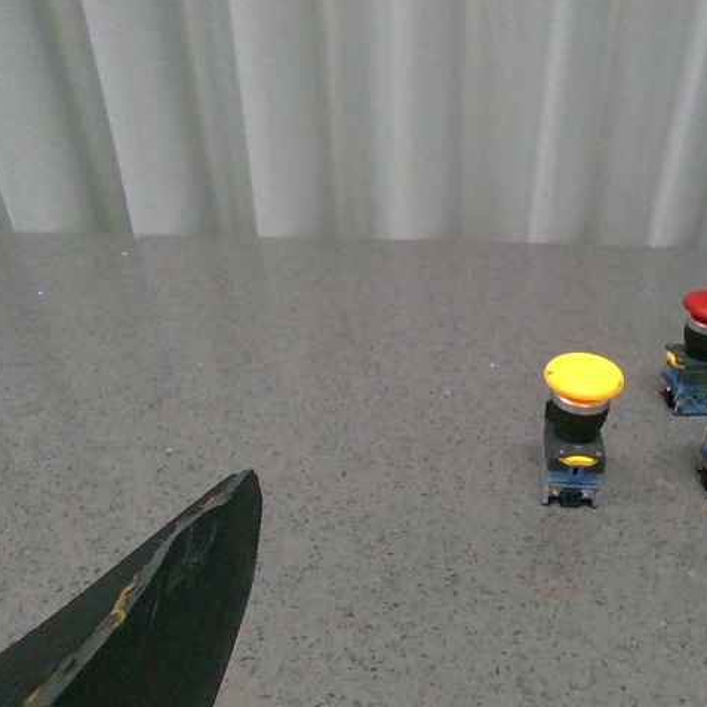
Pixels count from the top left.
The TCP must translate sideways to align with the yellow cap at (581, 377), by 6.0 centimeters right.
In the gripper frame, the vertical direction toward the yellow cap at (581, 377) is down.
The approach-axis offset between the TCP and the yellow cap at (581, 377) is 16.8 centimeters.
